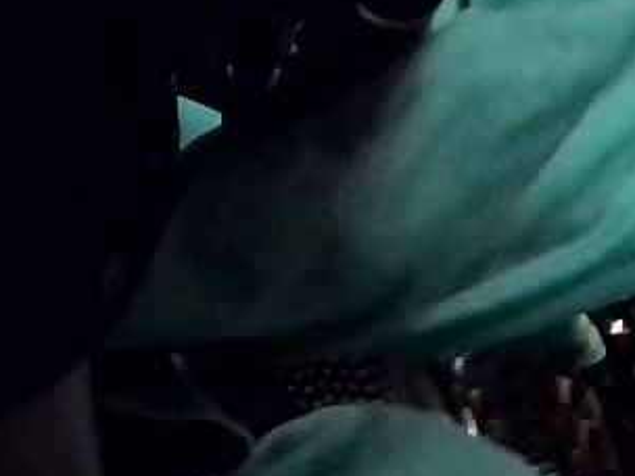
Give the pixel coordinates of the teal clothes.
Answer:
(621,76)

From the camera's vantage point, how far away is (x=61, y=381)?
2.73 inches

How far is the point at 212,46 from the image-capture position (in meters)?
0.090

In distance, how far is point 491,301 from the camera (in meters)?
0.110

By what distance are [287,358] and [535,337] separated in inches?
1.67

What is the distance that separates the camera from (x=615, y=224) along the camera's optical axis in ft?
0.365

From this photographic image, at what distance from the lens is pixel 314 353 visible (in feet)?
0.378

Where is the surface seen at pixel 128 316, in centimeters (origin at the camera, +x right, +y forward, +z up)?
(-3.2, 10.3, -1.3)

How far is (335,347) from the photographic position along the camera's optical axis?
0.389ft

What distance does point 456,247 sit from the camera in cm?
10.5

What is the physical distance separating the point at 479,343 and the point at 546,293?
0.052 feet

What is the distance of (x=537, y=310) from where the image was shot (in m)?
0.112

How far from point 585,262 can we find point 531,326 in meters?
0.014

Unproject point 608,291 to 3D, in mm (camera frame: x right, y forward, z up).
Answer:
(46, 115, -9)
